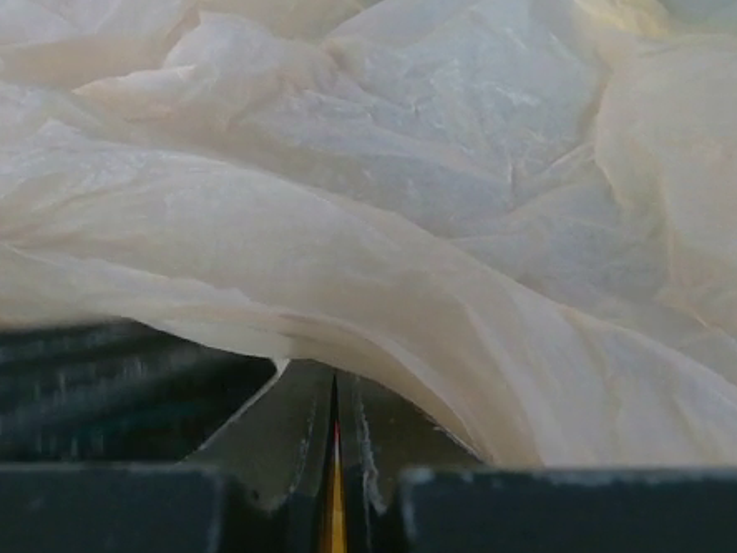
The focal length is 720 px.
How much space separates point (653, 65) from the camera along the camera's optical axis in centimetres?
24.7

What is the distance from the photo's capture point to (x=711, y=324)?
22.5 centimetres

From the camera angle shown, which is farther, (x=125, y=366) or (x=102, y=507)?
(x=125, y=366)

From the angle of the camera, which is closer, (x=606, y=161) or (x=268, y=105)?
(x=268, y=105)

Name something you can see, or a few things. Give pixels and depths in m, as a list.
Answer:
- bag [641,190]: 0.240 m

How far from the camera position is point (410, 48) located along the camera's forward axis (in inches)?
9.92

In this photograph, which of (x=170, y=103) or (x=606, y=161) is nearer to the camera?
(x=170, y=103)

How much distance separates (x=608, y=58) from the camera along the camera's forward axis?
252 mm

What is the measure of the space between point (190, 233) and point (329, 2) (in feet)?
0.474

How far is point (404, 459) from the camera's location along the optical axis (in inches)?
3.15

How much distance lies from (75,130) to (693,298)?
18.7 cm

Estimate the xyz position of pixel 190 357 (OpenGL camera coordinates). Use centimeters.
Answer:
(-3.0, -1.4, -12.0)

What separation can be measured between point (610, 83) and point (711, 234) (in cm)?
6.3

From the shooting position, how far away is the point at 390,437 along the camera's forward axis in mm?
87

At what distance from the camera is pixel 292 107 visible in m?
0.229

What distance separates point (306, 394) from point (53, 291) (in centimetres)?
7.0

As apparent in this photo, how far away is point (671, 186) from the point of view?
0.774 ft

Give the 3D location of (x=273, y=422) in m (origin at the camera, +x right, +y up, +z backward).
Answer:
(-0.012, -0.019, -0.092)
